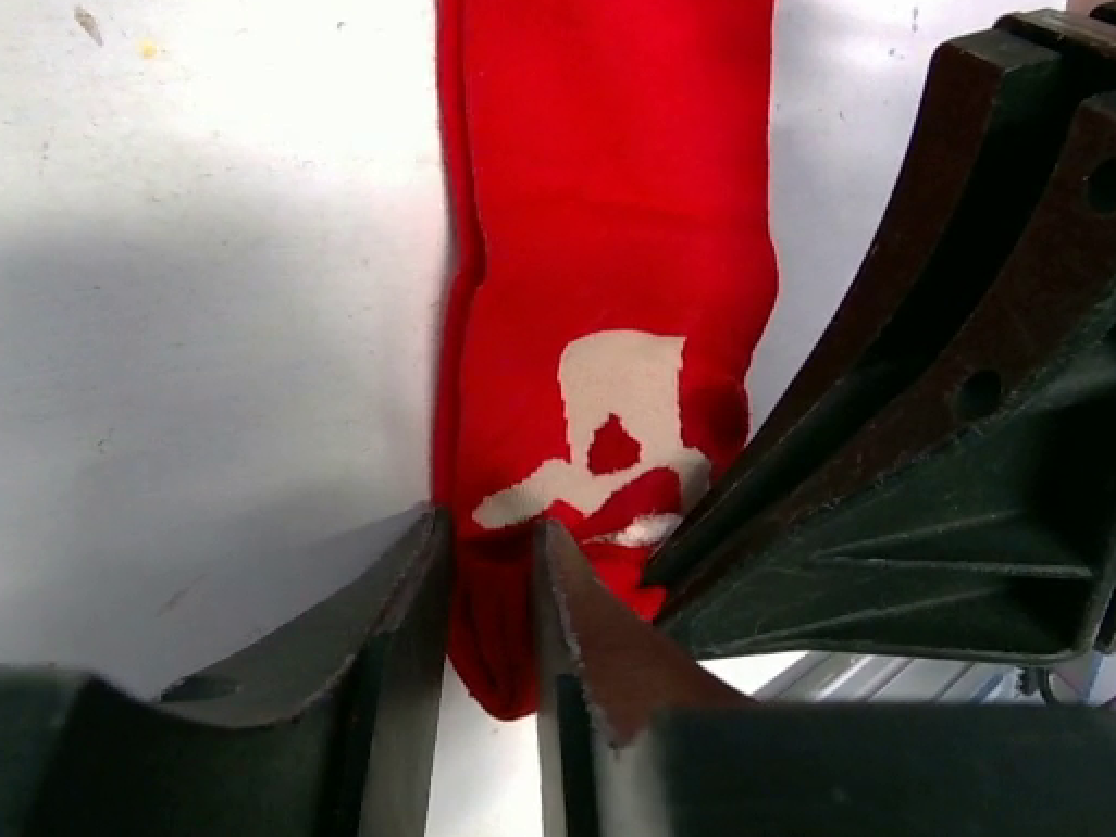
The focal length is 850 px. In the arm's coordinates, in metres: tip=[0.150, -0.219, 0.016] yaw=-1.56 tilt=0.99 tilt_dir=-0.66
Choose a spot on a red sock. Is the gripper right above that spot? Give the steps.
Red sock: at (605, 31)
Going straight down, the gripper lands at: (469, 528)
Gap right in the picture ≈ 0.030 m
Gap up in the picture ≈ 0.090 m
Picture right, in the arm's axes = (cos(yaw), sin(yaw)) = (cos(-1.56), sin(-1.56)) = (0.011, -1.000)
Picture up, in the arm's axes = (-sin(yaw), cos(yaw)) = (1.000, 0.011)
Move = gap right · picture right + gap up · picture up = 0.030 · (0.011, -1.000) + 0.090 · (1.000, 0.011) = (0.090, -0.029) m
Goal = tip + move = (0.150, -0.219) + (0.090, -0.029) = (0.240, -0.248) m
Distance to move = √(0.090² + (-0.029)²) = 0.095 m
Lined up (within 0.02 m)? 0.095 ≥ 0.02, so no
